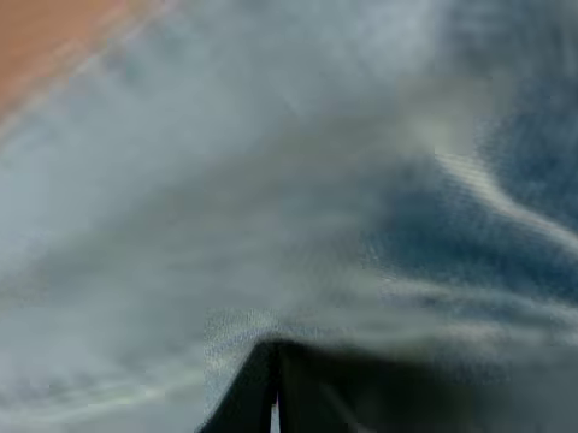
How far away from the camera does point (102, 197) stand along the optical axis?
12.7 centimetres

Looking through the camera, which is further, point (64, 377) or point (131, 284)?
point (64, 377)

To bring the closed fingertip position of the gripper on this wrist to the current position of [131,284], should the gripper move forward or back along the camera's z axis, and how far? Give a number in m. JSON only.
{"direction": "forward", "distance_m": 0.037}

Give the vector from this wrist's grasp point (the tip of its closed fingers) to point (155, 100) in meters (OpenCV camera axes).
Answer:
(-0.034, -0.067, 0.013)

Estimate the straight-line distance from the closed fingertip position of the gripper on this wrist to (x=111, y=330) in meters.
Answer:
0.079

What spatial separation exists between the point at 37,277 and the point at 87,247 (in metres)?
0.038

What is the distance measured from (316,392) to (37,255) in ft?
0.450

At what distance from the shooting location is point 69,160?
0.130m

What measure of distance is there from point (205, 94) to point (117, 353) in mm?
102

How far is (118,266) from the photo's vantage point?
13.2 centimetres

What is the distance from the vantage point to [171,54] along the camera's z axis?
0.335ft

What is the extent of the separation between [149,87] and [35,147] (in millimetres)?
60

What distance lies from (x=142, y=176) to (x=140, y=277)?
3.5cm

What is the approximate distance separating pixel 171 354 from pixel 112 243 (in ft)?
0.140

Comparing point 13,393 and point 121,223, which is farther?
point 13,393

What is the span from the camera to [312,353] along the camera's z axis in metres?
0.105

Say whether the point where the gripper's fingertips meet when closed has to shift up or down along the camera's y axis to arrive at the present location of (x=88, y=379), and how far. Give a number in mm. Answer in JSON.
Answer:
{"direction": "down", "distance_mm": 32}

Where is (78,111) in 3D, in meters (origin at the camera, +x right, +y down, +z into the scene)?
(-0.067, -0.034, 0.122)

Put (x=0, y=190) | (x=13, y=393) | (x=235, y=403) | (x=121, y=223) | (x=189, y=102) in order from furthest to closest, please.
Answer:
(x=13, y=393) → (x=0, y=190) → (x=121, y=223) → (x=189, y=102) → (x=235, y=403)

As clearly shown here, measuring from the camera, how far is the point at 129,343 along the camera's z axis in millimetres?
139

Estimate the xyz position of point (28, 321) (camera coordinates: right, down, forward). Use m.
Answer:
(-0.114, 0.046, 0.166)

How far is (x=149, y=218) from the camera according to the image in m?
0.121

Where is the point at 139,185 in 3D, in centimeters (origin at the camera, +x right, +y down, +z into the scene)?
(-4.6, -0.9, 11.9)

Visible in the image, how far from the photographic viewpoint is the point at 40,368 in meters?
0.169

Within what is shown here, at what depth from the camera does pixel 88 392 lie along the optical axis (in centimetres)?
15.7

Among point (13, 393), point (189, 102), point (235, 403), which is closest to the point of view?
point (235, 403)
